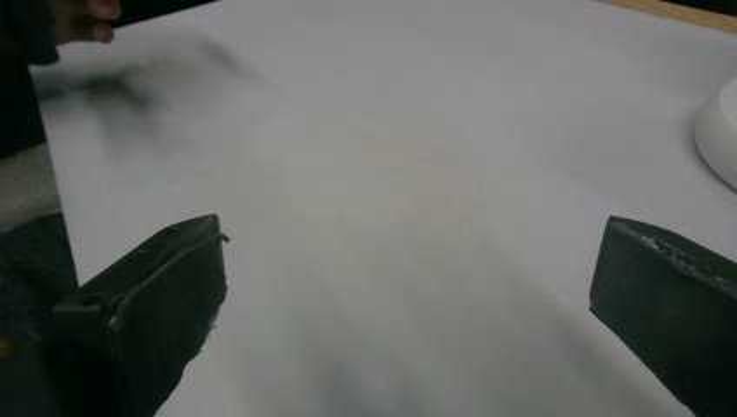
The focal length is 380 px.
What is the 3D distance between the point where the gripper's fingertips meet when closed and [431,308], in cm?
7.2

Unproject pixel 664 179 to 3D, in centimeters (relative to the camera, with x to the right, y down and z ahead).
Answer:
(16.9, -1.7, 21.3)

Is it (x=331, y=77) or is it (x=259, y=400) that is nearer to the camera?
(x=259, y=400)

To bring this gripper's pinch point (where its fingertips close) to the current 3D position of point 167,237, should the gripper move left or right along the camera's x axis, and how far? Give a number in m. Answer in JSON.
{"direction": "left", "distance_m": 0.050}

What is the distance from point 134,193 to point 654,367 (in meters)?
0.268

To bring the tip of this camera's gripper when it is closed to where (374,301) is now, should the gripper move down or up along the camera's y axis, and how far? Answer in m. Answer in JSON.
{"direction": "down", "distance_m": 0.035}

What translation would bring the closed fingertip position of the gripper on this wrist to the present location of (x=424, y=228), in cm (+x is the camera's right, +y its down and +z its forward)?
(2.2, 0.2, 9.1)

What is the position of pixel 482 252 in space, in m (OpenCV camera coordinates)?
(0.058, 0.022, 0.190)

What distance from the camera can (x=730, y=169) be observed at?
7.79 inches

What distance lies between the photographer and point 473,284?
7.00 inches

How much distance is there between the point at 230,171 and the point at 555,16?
1.130 feet

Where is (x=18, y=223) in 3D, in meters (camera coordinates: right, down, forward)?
(-0.225, 0.009, 0.241)

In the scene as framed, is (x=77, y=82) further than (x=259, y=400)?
Yes

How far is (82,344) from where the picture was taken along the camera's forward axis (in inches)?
2.11

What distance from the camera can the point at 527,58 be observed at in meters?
0.319

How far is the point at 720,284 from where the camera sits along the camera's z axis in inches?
2.40

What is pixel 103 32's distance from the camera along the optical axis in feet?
1.050

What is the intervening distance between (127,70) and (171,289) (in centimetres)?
38.2

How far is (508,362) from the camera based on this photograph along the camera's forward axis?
15.2 centimetres

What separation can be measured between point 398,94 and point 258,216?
15.0cm

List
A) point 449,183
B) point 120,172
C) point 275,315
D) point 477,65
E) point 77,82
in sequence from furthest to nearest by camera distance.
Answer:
point 77,82 → point 477,65 → point 120,172 → point 449,183 → point 275,315

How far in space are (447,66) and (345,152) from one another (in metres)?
0.134

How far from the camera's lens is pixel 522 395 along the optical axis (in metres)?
0.143

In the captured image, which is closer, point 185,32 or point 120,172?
point 120,172

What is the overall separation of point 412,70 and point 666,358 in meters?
0.291

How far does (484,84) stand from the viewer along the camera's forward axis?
0.972 feet

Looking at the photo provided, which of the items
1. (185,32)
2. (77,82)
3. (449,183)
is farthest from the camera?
(185,32)
